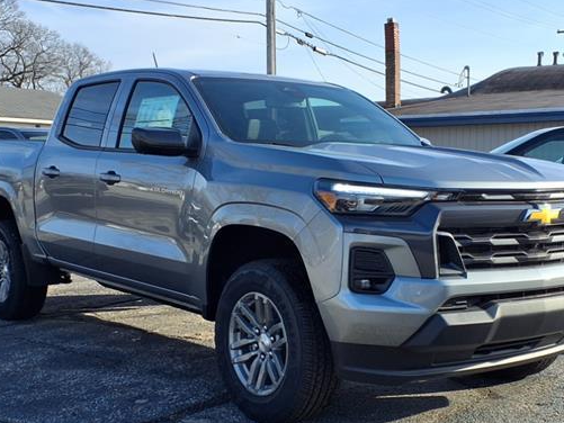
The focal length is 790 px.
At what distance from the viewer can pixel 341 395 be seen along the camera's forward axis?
15.9 feet

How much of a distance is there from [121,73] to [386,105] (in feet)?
80.5

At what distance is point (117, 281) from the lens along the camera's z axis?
18.9 ft

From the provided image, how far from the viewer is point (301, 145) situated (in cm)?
486

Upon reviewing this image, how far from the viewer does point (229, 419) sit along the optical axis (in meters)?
4.49

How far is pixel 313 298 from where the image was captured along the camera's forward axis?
4128 mm

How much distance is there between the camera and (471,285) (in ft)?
12.4

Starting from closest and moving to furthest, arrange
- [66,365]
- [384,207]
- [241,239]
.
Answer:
[384,207] → [241,239] → [66,365]

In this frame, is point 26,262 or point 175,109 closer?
point 175,109

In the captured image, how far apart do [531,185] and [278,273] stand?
1408mm

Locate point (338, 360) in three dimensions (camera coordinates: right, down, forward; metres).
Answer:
(0.28, 0.74, 3.91)

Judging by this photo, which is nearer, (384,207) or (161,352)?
(384,207)

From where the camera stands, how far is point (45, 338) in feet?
21.7

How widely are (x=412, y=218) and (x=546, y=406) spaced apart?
61.3 inches

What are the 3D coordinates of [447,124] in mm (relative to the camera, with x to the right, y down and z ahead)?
(4266, -2249, 20354)

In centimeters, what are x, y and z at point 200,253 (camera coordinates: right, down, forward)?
(-49, 25, 479)

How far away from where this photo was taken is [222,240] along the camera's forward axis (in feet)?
15.5

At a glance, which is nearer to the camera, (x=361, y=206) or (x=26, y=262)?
(x=361, y=206)

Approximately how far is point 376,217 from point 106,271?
2705mm

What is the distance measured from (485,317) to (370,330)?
56 cm

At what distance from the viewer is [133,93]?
19.1 ft

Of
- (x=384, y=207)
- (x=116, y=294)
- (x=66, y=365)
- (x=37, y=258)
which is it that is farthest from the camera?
(x=116, y=294)

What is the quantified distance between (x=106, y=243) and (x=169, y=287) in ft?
2.58
